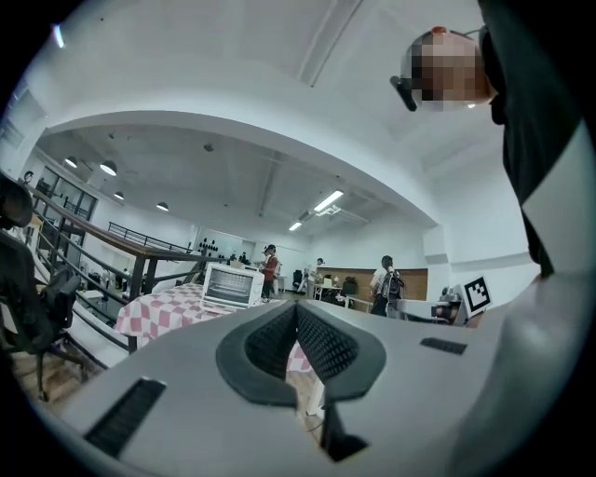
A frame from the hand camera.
Question: Estimate the distance between the camera and the spot at x=370, y=115. Give it in metres.
Answer: About 1.64 m

Question: Is the spot at x=394, y=159 nearer the camera than the toaster oven is? True or false?
Answer: False

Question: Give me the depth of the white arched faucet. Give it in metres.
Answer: Not in the image

